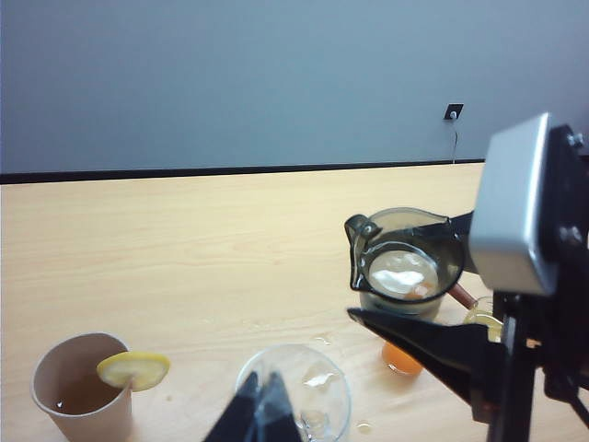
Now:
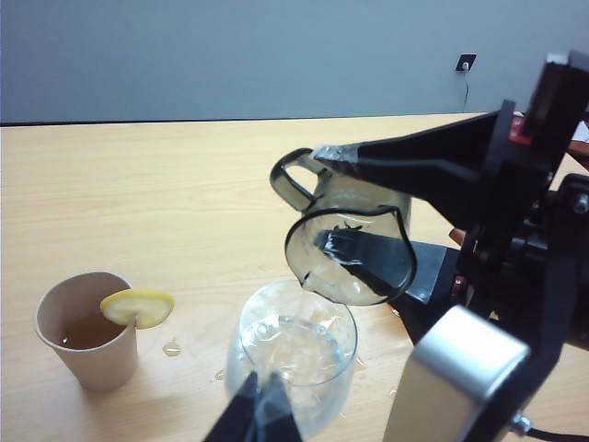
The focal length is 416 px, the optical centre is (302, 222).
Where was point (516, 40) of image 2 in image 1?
[500, 90]
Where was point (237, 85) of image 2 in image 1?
[234, 135]
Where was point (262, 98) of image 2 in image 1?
[258, 148]
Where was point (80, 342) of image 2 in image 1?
[75, 406]
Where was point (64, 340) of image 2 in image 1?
[59, 404]
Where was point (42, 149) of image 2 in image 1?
[43, 206]
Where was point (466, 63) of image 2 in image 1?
[453, 113]
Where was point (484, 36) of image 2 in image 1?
[469, 87]
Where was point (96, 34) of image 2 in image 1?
[97, 90]
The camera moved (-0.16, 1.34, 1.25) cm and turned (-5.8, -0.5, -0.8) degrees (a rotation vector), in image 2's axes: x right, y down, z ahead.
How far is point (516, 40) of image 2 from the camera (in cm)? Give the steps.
In image 1: (500, 90)
Lens distortion: small
Without the rotation = (500, 90) rotated by (5.8, 0.5, 0.8) degrees = (514, 44)
Shift in y = 44 - 40 = 4 px, too small to triangulate
Estimated depth ≈ 219.1 cm
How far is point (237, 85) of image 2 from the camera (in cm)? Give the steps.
In image 1: (234, 135)
Lens distortion: small
Without the rotation = (234, 135) rotated by (5.8, 0.5, 0.8) degrees = (237, 89)
Shift in y = 89 - 85 = 4 px, too small to triangulate
Estimated depth ≈ 193.5 cm
